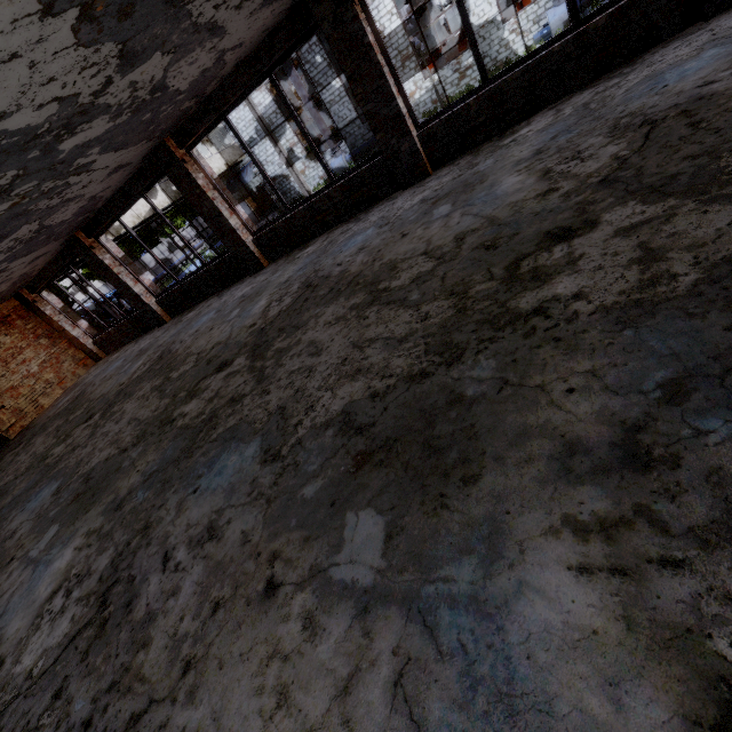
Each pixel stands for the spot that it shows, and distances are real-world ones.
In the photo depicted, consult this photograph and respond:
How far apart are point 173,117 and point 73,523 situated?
268 inches

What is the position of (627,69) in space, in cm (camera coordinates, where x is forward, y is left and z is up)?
(511, -365, 414)

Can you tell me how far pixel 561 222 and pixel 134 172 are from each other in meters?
9.26

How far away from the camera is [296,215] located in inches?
322

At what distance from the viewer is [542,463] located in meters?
1.70

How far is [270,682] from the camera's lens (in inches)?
65.1

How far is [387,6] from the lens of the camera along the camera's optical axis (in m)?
19.7

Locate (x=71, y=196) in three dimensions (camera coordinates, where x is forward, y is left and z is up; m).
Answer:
(6.80, 5.48, 3.16)

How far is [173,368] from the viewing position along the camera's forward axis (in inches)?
268

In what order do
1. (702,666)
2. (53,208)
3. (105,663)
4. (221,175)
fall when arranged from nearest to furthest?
(702,666)
(105,663)
(53,208)
(221,175)

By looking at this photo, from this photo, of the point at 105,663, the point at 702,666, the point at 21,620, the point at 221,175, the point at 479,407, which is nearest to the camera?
the point at 702,666

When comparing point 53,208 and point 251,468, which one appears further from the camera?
point 53,208

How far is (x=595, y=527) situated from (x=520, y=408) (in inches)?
27.5

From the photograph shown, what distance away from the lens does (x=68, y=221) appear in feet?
27.2

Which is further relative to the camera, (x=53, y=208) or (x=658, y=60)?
(x=53, y=208)

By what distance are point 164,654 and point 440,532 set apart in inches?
70.0

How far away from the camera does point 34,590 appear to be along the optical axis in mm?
3488

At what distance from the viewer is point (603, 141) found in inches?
151

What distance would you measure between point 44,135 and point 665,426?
622 centimetres

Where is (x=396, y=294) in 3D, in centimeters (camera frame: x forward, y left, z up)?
(389, -32, 76)

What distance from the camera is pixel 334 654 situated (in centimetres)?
159

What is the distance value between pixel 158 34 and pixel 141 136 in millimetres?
3183

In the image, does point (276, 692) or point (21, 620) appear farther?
point (21, 620)
